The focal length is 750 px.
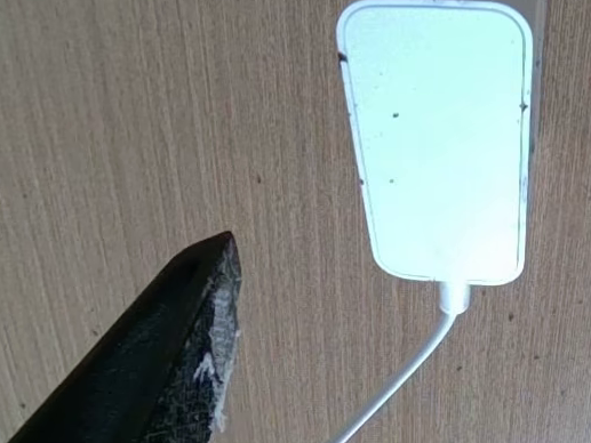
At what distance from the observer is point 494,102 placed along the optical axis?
0.112m

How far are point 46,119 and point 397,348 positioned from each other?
108 mm

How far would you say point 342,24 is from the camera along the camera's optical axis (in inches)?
4.43

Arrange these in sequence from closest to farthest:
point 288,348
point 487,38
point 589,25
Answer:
point 487,38 → point 589,25 → point 288,348

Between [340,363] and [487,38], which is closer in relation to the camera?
[487,38]

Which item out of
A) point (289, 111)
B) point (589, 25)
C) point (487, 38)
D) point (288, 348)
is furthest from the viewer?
point (288, 348)

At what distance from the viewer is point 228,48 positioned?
7.20 inches

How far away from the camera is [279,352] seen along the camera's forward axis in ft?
0.703

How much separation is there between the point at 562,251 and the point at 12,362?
174mm

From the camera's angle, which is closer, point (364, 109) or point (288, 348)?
point (364, 109)

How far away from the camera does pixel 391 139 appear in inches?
4.83

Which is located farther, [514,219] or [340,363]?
[340,363]

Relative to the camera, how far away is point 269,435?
0.229 m

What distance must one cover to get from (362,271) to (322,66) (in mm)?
53

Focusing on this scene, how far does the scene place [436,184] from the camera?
125mm

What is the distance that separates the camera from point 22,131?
211 millimetres

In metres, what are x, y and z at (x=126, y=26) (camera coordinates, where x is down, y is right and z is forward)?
(-0.045, -0.038, 0.190)

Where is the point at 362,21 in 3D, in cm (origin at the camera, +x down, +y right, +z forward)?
(-2.9, 1.0, 11.1)

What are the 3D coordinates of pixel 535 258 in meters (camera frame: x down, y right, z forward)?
(0.009, 0.060, 0.177)

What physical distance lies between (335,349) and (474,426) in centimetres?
4.6

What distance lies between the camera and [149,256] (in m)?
0.215
